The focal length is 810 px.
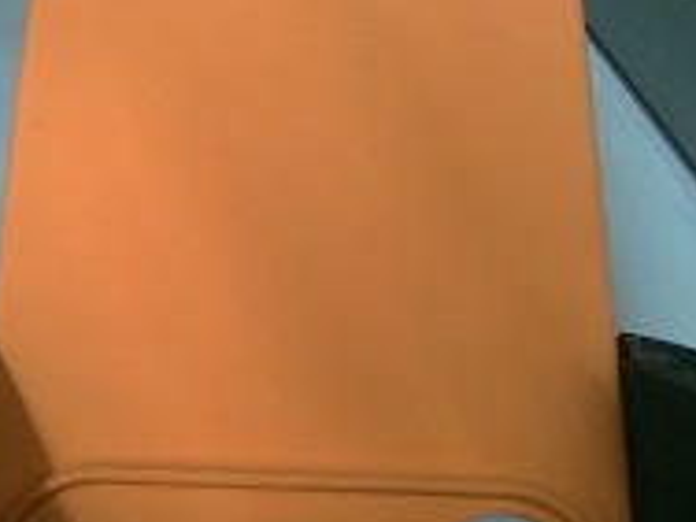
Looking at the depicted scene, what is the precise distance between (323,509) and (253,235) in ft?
0.10

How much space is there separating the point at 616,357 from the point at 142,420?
5.0 centimetres

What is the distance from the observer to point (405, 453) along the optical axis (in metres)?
0.08

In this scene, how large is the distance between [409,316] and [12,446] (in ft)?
0.14

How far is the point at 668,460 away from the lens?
81 millimetres

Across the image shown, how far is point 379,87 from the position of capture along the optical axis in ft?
0.31

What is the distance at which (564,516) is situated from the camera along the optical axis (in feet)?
0.27

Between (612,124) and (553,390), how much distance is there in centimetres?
10.4

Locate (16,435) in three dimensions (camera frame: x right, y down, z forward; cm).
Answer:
(-3.4, 1.8, 7.7)

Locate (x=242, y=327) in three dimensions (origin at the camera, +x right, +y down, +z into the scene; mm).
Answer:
(-11, 7, 83)

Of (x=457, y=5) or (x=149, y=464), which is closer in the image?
(x=149, y=464)

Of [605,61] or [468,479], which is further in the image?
[605,61]

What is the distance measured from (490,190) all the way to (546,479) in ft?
0.10

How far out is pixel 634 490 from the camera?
0.09 meters

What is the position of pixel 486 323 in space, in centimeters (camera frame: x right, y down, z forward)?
(1.4, 0.7, 8.7)

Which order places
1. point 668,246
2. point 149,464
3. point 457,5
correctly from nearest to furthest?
1. point 149,464
2. point 457,5
3. point 668,246

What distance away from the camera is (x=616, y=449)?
0.09 metres

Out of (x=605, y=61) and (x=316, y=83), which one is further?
(x=605, y=61)

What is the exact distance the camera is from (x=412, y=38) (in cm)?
9.7

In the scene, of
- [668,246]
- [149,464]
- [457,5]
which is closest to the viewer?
[149,464]

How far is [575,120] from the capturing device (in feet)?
0.32

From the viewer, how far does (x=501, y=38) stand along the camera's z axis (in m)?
0.10
